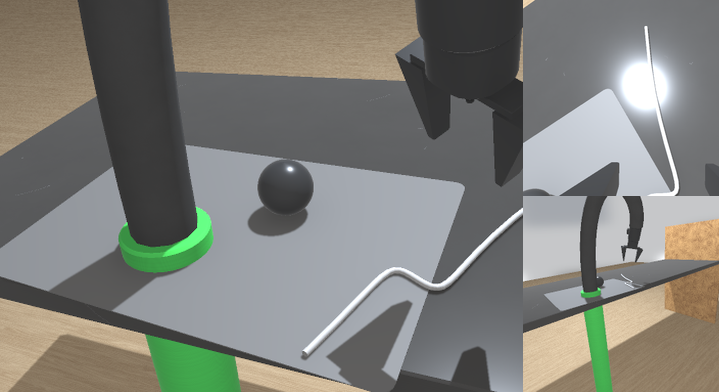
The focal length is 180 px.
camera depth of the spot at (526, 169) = 29.7 cm.
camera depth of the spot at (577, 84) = 31.6 cm.
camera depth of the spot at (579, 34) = 35.0 cm.
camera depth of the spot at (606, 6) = 35.1 cm.
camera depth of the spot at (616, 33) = 32.2 cm.
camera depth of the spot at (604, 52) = 31.8 cm.
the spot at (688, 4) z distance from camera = 29.1 cm.
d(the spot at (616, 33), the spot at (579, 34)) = 7.5 cm.
